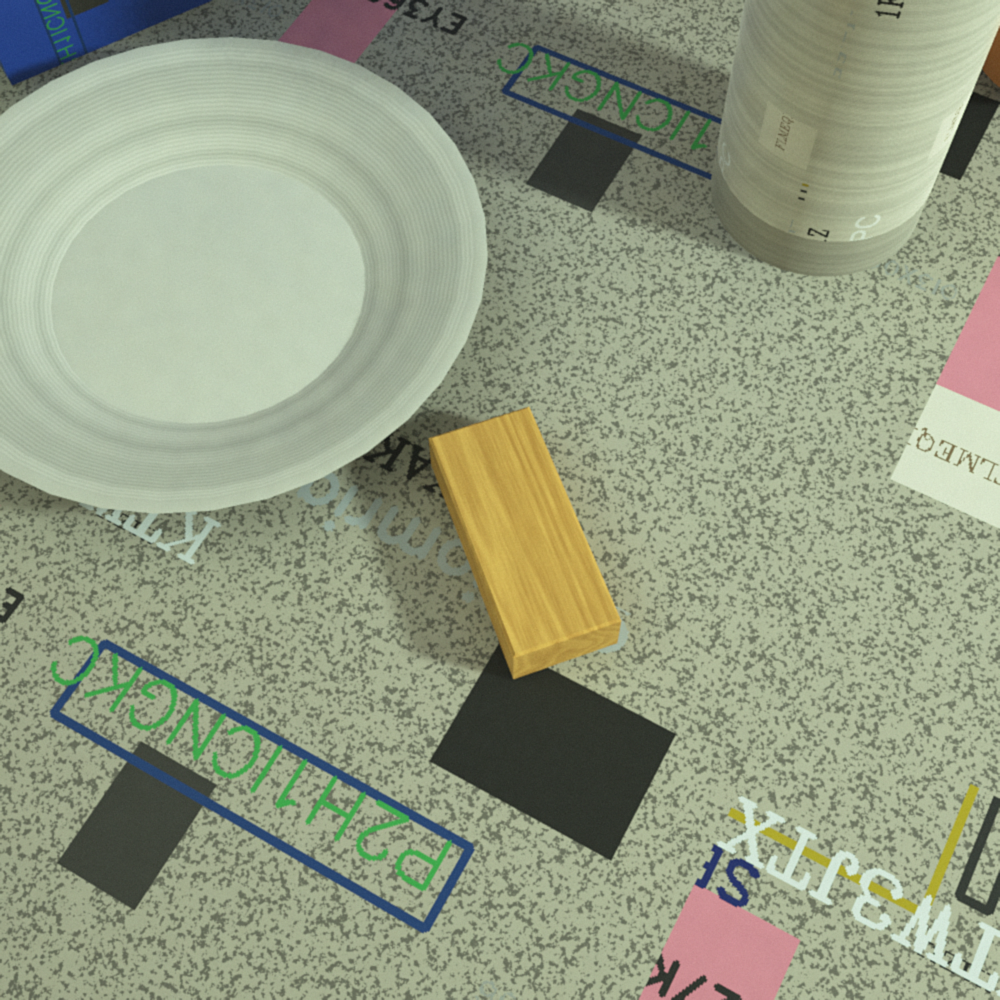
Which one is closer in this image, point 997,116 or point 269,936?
point 269,936

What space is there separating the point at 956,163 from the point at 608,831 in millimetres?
210

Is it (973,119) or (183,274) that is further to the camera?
(973,119)

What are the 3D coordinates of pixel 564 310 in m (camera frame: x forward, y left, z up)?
(0.359, -0.017, 0.049)

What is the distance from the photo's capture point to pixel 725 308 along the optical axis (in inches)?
14.13

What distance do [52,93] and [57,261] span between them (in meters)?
0.047

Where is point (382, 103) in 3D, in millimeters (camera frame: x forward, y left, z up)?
(369, 31, 106)

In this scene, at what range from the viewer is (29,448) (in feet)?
1.061

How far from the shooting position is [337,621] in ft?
1.052

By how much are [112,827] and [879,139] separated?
0.230m

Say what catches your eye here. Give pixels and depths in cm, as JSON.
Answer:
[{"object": "block", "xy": [523, 542], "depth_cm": 31.3}]

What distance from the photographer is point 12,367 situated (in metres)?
0.340

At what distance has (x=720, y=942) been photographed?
28.7 cm

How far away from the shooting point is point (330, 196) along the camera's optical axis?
37.1 centimetres

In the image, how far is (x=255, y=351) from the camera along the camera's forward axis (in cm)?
35.0

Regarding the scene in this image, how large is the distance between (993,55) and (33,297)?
0.860 ft

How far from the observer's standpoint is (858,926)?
0.289m

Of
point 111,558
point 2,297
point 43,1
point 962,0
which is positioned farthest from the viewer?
point 43,1
